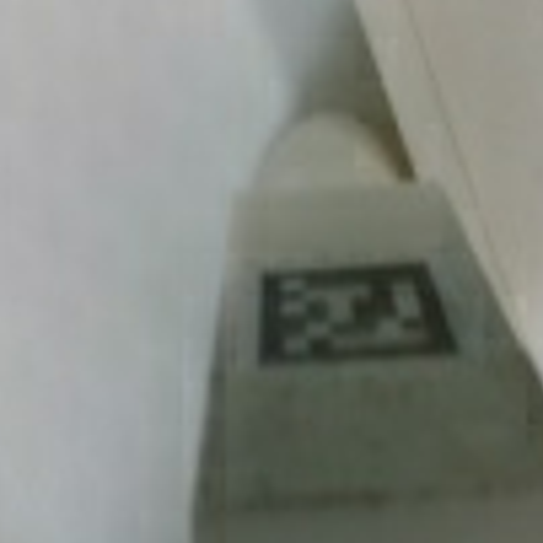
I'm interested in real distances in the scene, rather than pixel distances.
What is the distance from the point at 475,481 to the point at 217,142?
10.1 cm

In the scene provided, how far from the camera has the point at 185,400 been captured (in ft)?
0.547

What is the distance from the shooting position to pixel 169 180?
0.527 ft

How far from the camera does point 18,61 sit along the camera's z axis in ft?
0.518

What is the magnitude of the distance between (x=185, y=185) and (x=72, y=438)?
0.036 meters

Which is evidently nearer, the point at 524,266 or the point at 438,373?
the point at 438,373

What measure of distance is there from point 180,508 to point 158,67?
49 mm

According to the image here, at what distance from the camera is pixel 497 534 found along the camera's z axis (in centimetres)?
6.3

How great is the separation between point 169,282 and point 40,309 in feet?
0.081

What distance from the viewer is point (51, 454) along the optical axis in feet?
0.554

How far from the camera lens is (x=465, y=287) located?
8.9cm

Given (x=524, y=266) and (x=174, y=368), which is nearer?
(x=524, y=266)

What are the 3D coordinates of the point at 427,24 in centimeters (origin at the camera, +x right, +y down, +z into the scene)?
(2.4, -2.1, 13.0)

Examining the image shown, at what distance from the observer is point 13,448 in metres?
0.169

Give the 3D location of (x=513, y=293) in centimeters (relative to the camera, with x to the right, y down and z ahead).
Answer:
(3.9, 0.2, 13.6)

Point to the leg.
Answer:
(368, 448)

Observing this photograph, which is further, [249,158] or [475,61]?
[249,158]

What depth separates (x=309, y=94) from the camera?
158 millimetres
